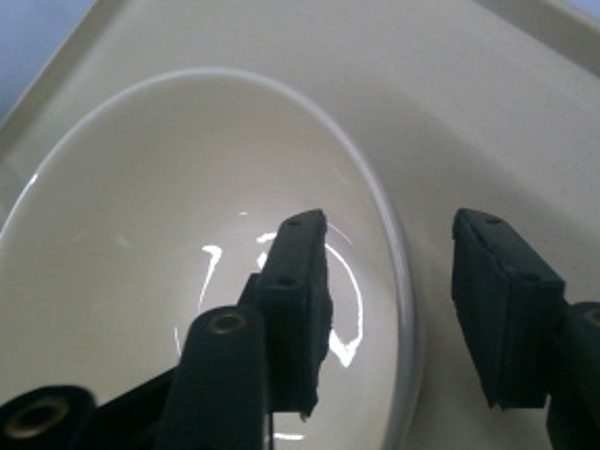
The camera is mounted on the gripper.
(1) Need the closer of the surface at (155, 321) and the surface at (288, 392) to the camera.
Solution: The surface at (288, 392).
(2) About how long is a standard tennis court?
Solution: A standard tennis court is about 23.8 metres (78 feet) long.
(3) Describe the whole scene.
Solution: A shiny, empty cream-coloured bowl sits on a pale tray with a raised edge. Two dark gripper fingers reach in from the bottom of the view, one over the inside of the bowl and the other beyond its rim. A bluish surface shows at the upper corners.
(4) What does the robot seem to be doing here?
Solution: It seems to be lining up its open gripper to grasp the rim of the bowl.
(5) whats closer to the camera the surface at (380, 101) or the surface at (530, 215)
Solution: The surface at (530, 215).
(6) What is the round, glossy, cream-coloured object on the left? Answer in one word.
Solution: Bowl
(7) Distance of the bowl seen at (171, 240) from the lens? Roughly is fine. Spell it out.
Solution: Seventeen centimetres.
